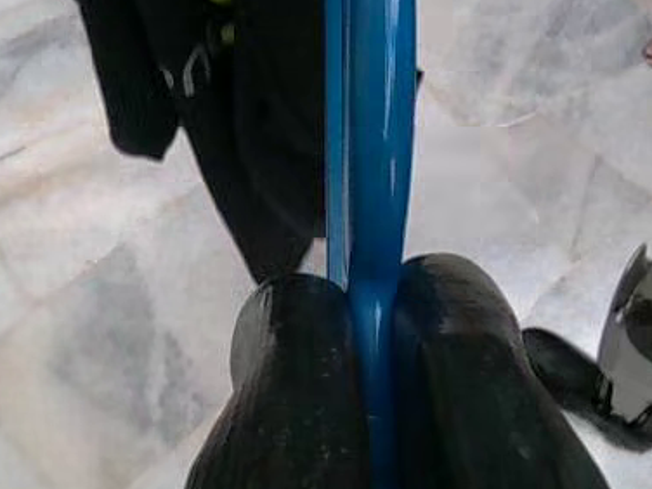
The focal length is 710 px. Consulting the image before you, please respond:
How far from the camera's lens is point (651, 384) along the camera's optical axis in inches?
20.34

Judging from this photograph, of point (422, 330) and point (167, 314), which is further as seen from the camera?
point (167, 314)

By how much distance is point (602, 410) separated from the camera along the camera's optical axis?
0.783 meters

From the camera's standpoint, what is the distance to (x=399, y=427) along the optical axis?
0.078 m

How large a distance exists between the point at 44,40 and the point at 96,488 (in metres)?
0.609

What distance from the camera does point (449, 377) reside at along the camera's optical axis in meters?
0.067

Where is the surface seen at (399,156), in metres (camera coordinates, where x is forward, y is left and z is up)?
(0.085, -0.009, 0.011)

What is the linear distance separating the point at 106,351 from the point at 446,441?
0.836 m

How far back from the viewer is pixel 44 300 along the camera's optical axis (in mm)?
863

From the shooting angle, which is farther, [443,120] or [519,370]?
[443,120]

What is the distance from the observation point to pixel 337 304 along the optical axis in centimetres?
8.6

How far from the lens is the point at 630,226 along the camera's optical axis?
0.891 metres

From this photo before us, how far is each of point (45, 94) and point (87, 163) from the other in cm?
12.3

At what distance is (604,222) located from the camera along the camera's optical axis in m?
0.892

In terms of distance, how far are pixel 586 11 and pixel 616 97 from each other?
5.56 inches

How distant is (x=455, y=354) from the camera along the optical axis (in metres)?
0.069

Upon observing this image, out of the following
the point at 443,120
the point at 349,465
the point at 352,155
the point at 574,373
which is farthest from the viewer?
the point at 443,120

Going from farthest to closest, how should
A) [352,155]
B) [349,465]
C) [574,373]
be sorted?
[574,373] > [352,155] > [349,465]

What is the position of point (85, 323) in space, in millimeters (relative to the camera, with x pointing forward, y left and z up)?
(854, 295, -97)

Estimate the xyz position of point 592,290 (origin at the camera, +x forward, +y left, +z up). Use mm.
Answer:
(860, -329, -57)

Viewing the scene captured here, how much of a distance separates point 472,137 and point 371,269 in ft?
2.877

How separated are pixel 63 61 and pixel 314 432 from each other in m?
1.010
